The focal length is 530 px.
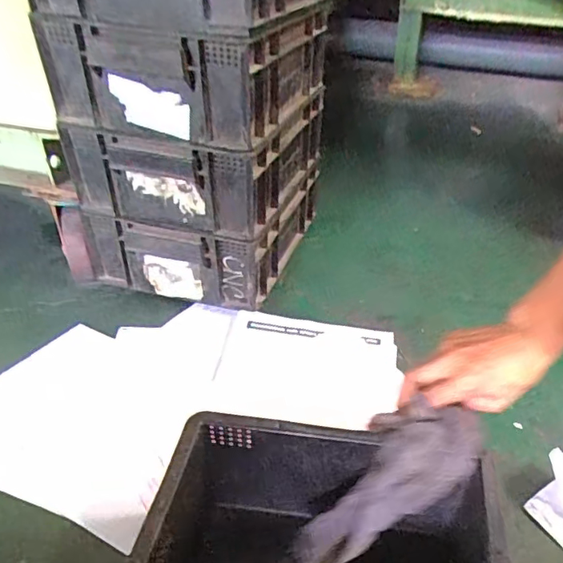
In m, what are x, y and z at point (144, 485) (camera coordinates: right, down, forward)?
(-0.134, 0.203, 0.515)

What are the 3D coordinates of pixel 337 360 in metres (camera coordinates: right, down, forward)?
(0.075, 0.106, 0.681)

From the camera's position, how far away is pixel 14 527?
487mm

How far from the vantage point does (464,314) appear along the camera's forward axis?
786 mm

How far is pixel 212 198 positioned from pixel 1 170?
337 mm

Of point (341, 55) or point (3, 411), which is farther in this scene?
point (341, 55)

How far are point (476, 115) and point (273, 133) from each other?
1.261 meters

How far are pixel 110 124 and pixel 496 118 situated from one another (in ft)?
4.639

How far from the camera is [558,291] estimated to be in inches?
15.29

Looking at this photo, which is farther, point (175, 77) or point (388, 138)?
point (388, 138)

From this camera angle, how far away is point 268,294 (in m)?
0.768

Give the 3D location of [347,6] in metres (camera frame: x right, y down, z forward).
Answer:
(0.232, -0.903, 1.919)

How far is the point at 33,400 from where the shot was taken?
2.059 feet

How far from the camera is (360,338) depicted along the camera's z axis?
2.314ft

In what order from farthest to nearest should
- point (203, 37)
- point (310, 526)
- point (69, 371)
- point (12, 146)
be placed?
point (12, 146), point (69, 371), point (203, 37), point (310, 526)

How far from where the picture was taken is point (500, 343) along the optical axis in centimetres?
41.0

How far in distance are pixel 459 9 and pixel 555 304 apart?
69.69 inches

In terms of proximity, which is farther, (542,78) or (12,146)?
(542,78)

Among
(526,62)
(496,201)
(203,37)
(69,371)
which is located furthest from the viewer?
(526,62)

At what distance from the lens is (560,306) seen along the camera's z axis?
0.388 m

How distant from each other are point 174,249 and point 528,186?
1157 mm

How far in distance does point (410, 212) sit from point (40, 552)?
1011mm

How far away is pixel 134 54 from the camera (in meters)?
0.594
